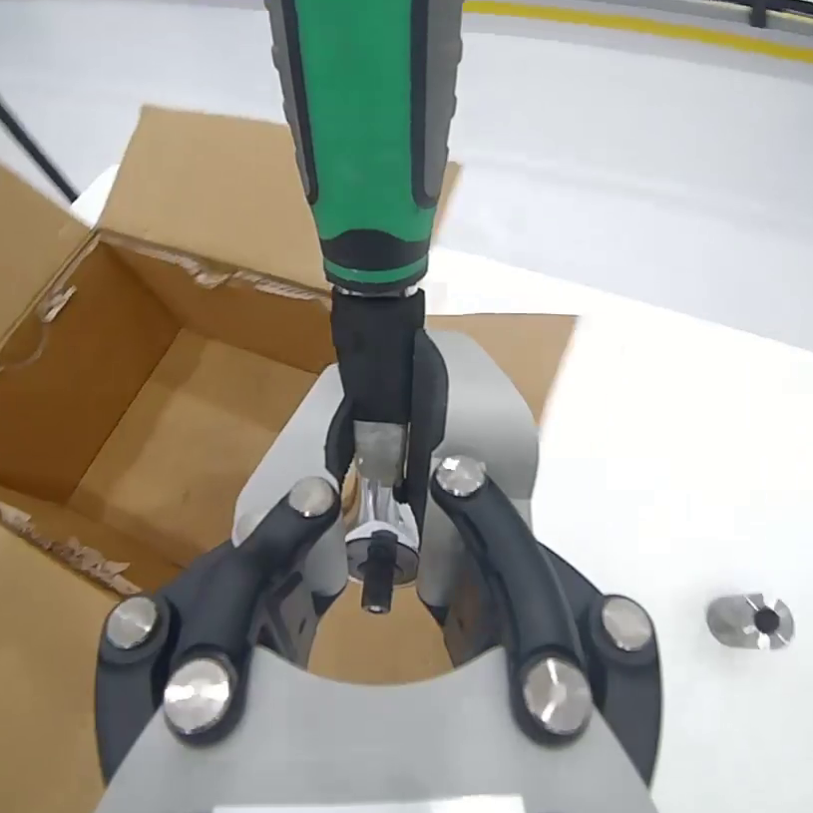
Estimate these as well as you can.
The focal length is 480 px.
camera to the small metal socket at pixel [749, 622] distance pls 12.7 inches.
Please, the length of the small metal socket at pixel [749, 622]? 2.3 inches.
